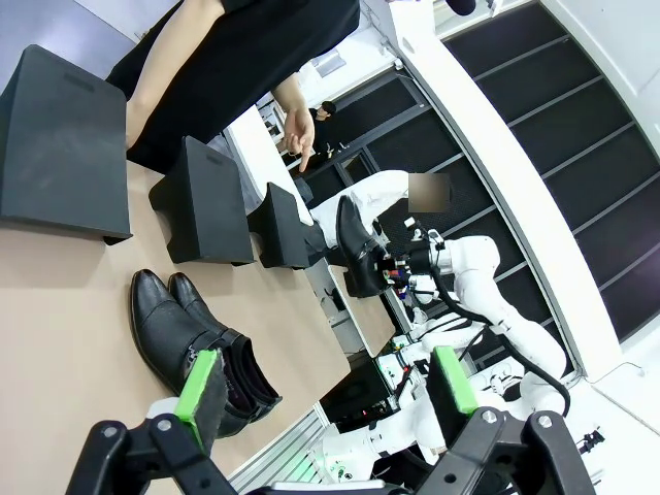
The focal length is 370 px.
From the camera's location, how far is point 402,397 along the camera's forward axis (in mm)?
2220

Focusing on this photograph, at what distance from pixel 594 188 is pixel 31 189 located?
4.957 meters

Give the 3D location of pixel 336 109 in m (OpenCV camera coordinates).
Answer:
(0.107, -2.127, 5.283)

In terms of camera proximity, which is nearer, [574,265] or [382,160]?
[574,265]

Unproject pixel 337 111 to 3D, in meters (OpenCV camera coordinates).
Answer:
(0.122, -2.102, 5.307)

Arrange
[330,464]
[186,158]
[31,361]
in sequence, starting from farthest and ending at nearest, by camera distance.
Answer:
[330,464]
[186,158]
[31,361]

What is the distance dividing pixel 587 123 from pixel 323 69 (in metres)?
3.721

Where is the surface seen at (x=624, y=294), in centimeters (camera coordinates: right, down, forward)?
(352.3, 49.4, 346.3)

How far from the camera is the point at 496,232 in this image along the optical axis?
14.521 feet

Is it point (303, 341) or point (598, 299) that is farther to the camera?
point (598, 299)

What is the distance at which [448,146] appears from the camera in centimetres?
472.8

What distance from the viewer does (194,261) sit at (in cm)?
65.3

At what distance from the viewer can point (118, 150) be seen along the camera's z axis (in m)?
0.477

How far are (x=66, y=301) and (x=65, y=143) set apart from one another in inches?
7.83

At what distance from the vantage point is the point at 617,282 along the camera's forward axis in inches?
138.38

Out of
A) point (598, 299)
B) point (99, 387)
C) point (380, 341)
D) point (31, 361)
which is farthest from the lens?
point (598, 299)

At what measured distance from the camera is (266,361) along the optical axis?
77.1cm

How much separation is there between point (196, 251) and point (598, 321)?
4503 millimetres

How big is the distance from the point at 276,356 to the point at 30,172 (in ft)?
2.103

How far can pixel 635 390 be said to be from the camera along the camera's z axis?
2511 mm

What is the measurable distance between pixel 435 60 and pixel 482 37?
80.2cm

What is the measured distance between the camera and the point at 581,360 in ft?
11.674
